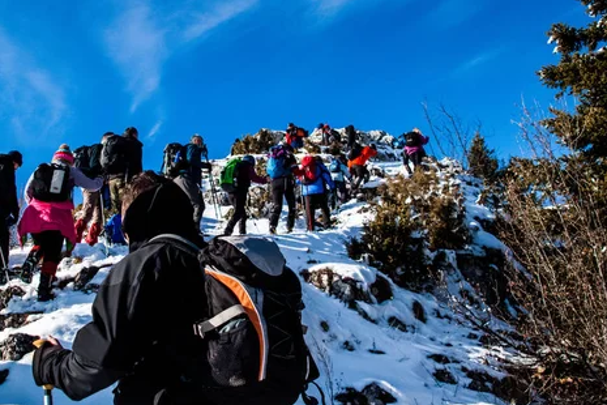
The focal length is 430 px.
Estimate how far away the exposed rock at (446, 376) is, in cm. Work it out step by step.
Endpoints: (432, 374), (456, 379)
Physical size ≈ 35.4 cm
Size in pixels = √((456 − 432)² + (379 − 374)²) = 25 px
Distance from the camera = focal length × physical size ÷ size in pixels = 430 × 35.4 ÷ 25 = 608.9 cm
